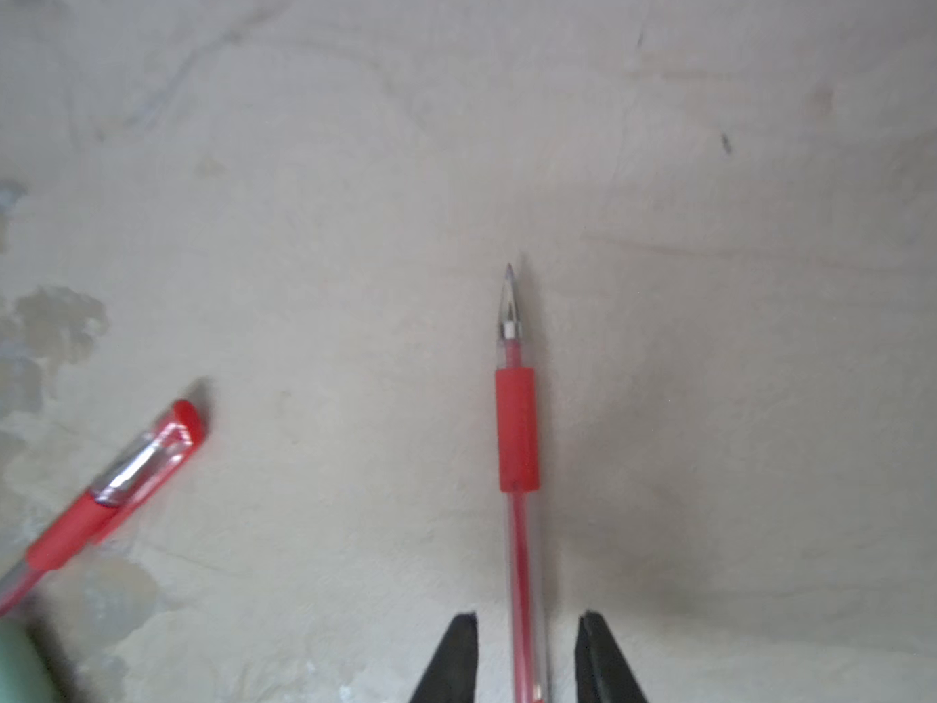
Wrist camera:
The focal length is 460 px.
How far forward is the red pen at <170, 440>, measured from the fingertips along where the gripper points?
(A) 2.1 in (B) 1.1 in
A
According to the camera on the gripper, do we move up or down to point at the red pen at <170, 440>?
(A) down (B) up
B
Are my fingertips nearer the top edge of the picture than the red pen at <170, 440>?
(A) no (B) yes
A
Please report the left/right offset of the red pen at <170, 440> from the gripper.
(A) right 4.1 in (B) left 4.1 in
B
